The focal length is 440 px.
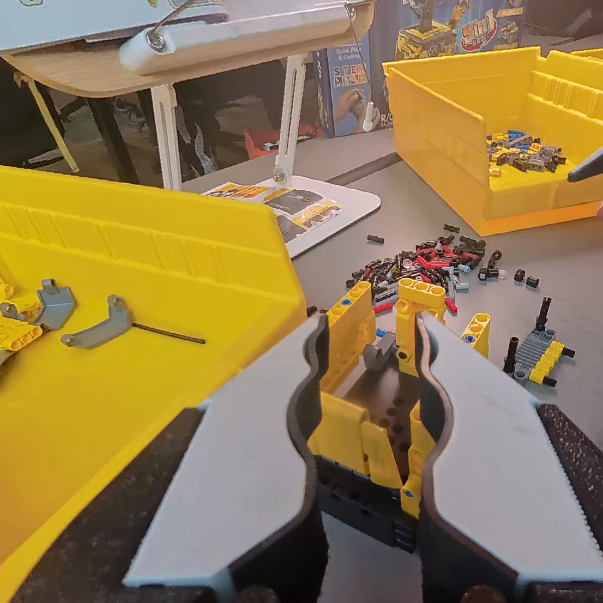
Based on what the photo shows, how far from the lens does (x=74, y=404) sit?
0.29m

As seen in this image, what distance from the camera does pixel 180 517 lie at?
2.80 inches

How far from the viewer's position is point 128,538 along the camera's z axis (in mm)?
69

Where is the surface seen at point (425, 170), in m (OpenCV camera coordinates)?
(0.146, -0.144, 0.507)

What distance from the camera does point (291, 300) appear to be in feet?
0.86

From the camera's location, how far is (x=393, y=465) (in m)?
0.16

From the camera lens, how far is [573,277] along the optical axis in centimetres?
32.6

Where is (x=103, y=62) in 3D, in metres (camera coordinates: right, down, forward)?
(-0.108, -0.132, 0.302)

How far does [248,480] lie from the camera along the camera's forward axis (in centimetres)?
7.7

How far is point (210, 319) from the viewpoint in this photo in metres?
0.31

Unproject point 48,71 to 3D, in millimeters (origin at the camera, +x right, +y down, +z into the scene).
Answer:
(-131, -120, 290)

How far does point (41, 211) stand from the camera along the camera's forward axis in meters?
0.35
